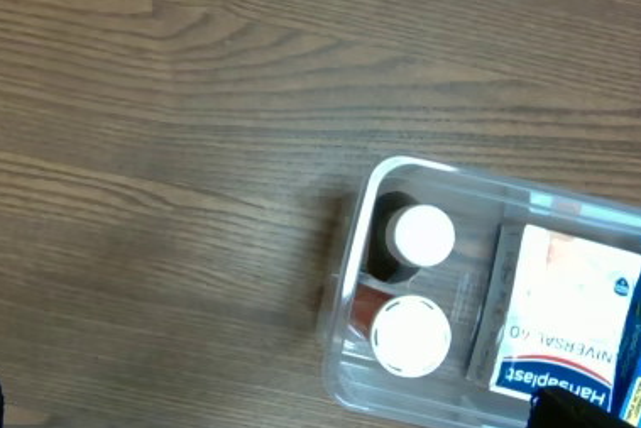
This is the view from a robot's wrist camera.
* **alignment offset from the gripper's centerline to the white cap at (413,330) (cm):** right 6.4 and down 7.4
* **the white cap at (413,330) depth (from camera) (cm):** 23.1
